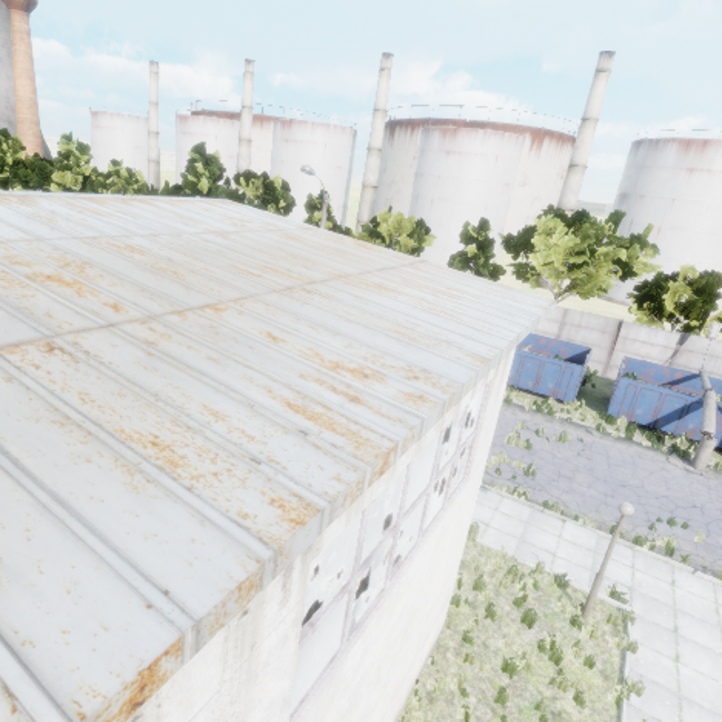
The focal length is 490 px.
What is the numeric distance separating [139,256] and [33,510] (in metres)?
4.85

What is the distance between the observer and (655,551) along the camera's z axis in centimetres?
1652

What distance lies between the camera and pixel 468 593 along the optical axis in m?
13.4

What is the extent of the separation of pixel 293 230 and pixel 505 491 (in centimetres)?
1251

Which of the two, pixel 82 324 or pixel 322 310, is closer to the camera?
pixel 82 324

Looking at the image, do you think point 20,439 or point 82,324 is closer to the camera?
point 20,439

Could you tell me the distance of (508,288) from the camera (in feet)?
32.3

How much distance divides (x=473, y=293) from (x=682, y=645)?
10987 mm

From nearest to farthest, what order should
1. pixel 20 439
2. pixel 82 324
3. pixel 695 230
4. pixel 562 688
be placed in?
pixel 20 439 → pixel 82 324 → pixel 562 688 → pixel 695 230

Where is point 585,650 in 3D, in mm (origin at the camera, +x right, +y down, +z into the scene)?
(5239, 6850, 12430)

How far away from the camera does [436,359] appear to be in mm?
5331

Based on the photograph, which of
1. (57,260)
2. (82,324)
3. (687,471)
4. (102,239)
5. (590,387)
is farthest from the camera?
(590,387)

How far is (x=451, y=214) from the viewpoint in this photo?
6395 cm

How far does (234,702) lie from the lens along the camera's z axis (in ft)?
11.1

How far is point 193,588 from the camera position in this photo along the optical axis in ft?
6.78

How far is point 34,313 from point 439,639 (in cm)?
1146

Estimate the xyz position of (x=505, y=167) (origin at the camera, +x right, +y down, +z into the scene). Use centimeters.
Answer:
(1760, -2422, 6300)

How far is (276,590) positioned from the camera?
3.46 m

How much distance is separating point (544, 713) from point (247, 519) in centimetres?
1126

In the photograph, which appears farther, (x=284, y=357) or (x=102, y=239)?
(x=102, y=239)

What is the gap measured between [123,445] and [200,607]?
1.19 metres

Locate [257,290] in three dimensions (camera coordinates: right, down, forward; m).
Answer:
(-1.33, -0.90, 6.13)

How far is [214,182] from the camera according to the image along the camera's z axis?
47.5m
